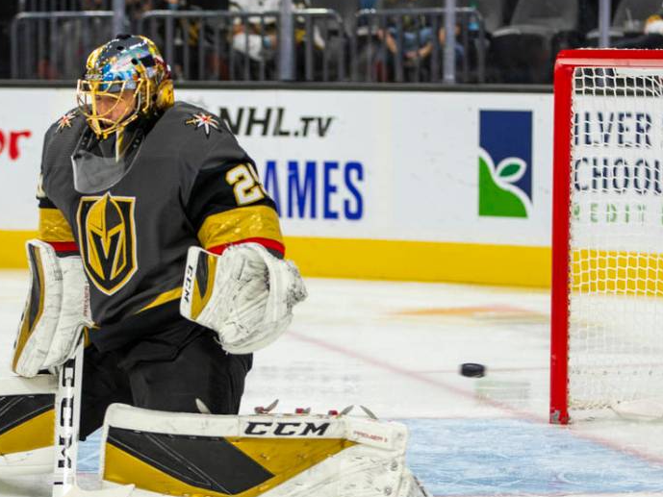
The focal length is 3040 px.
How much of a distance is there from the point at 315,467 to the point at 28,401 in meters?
0.76

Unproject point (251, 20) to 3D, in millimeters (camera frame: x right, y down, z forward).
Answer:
(-396, -1130, 15071)

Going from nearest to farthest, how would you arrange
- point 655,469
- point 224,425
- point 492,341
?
1. point 224,425
2. point 655,469
3. point 492,341

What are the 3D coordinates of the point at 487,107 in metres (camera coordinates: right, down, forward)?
(0.72, -0.65, 13.99)

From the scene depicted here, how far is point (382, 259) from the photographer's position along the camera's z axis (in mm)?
14448

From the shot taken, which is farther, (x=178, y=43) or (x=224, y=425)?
(x=178, y=43)

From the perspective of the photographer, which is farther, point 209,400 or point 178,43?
point 178,43

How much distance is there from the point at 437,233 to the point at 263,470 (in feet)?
26.5

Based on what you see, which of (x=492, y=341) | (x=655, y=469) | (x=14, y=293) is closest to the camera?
(x=655, y=469)

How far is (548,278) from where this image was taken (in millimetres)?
13893

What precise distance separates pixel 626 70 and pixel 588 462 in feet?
4.14

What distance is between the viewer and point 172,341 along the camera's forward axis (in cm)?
646

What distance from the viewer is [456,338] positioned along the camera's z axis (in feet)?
37.2

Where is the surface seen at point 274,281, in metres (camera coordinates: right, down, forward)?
(-0.11, 0.07, 6.13)

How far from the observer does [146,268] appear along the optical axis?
6424 millimetres

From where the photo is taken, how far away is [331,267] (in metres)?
14.5

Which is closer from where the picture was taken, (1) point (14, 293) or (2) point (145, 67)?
(2) point (145, 67)

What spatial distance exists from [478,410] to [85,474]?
6.51 ft

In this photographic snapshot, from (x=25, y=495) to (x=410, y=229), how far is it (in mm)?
7823

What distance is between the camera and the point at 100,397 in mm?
6734

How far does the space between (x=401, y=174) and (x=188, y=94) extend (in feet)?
3.94

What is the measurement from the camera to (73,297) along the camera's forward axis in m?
6.60

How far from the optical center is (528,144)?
45.3 feet
